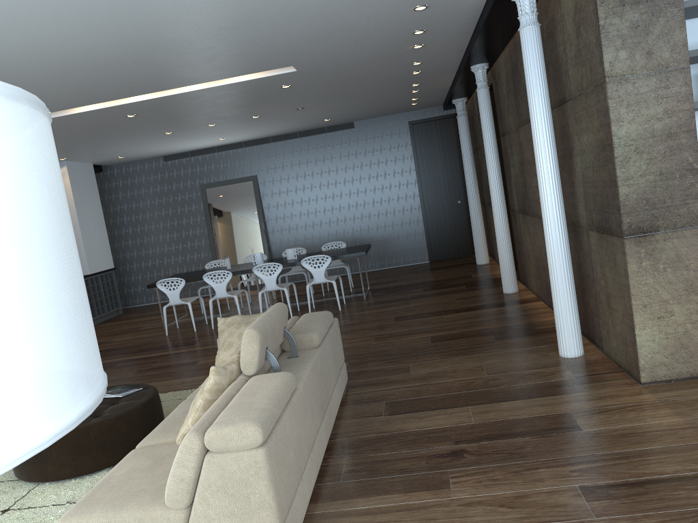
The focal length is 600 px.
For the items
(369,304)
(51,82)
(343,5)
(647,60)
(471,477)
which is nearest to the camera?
(471,477)

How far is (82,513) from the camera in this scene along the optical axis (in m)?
2.65

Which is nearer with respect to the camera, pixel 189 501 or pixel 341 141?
pixel 189 501

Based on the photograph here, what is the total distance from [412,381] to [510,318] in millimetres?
2001

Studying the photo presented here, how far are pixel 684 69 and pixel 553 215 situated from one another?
137 centimetres

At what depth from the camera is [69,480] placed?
13.1 feet

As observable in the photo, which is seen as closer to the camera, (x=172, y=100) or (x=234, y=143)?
(x=172, y=100)

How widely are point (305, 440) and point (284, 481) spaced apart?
1.66ft

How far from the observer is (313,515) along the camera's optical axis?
120 inches

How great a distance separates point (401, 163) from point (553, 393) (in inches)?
328

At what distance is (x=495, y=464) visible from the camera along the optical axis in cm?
328

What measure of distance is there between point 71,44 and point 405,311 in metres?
4.80

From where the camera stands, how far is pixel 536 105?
4644 millimetres

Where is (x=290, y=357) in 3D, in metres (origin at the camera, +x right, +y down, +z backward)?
(-0.38, 0.62, -3.91)

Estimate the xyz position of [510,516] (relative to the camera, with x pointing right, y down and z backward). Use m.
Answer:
(0.74, 1.17, -2.76)

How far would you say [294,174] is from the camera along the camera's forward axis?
12.2 m

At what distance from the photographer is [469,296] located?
7.99m

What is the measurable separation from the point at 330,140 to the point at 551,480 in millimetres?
9777

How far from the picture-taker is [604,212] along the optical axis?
4234 mm

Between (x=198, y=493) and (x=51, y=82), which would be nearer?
(x=198, y=493)

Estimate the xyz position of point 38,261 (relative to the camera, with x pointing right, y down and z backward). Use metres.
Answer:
(-0.32, 0.00, -0.63)

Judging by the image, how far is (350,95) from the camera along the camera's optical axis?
8.81 metres

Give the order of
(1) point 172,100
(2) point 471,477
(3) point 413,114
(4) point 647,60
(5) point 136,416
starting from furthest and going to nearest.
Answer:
(3) point 413,114, (1) point 172,100, (5) point 136,416, (4) point 647,60, (2) point 471,477
